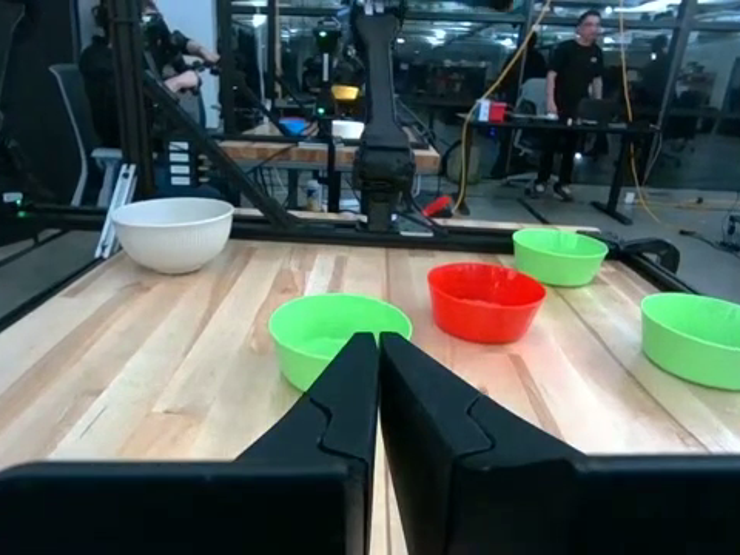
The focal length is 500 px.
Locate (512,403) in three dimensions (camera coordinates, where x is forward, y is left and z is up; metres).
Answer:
(0.406, -0.113, -0.101)

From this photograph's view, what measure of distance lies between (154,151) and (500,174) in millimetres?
3773

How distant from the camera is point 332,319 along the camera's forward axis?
467mm

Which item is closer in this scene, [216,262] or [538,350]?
[538,350]

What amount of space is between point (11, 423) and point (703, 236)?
418.7cm

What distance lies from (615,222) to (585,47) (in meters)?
1.263

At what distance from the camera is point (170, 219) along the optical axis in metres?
0.661

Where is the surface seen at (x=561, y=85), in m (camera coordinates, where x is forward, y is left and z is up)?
(3.660, -1.372, 1.379)

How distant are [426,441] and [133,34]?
2.562 feet

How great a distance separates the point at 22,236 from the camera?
2.750 feet

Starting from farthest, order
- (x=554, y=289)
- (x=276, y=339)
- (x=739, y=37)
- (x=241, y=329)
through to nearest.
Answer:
(x=739, y=37) → (x=554, y=289) → (x=241, y=329) → (x=276, y=339)

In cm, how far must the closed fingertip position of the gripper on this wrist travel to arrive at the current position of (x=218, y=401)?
31.2

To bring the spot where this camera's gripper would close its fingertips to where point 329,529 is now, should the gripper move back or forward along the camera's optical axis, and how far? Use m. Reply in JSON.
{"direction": "back", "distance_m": 0.075}

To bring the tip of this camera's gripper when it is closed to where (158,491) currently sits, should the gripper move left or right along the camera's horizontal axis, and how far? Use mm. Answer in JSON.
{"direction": "left", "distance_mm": 19}

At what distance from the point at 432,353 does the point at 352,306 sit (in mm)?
86

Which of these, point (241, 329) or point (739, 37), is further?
point (739, 37)

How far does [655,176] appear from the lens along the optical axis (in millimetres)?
4069

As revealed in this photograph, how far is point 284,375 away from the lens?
0.417 metres

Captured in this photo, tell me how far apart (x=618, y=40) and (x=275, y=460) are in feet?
14.355

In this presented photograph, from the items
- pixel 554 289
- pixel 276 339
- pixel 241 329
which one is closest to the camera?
pixel 276 339

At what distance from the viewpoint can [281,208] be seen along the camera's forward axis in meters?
0.772

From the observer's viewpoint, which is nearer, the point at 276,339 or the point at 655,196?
the point at 276,339

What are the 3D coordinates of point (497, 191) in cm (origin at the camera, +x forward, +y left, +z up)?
(422.9, -105.1, 71.2)

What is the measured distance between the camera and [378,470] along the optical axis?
0.317m

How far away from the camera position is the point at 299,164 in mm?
1411

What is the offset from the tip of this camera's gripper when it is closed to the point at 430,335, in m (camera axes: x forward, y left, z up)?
(0.395, -0.056, -0.039)

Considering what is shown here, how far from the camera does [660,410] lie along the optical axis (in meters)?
0.407
